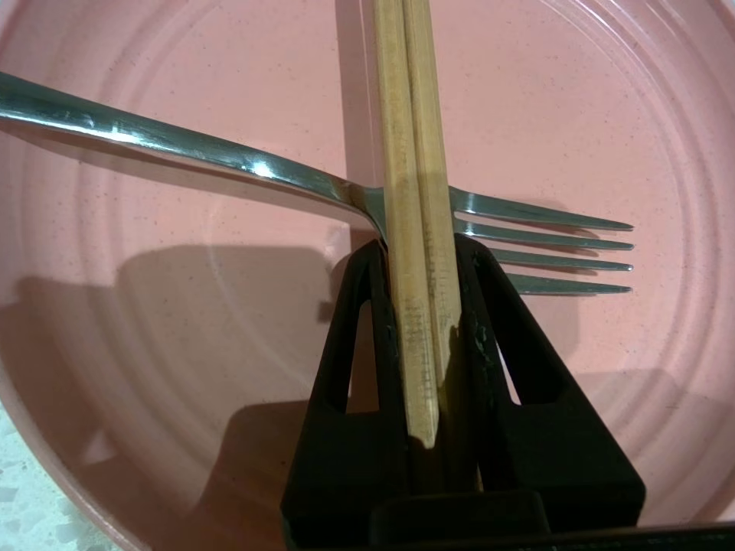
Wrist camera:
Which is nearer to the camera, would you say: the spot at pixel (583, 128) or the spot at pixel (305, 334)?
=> the spot at pixel (305, 334)
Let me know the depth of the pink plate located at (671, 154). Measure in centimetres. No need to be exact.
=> 15 cm
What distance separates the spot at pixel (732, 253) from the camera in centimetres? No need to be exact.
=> 15 cm
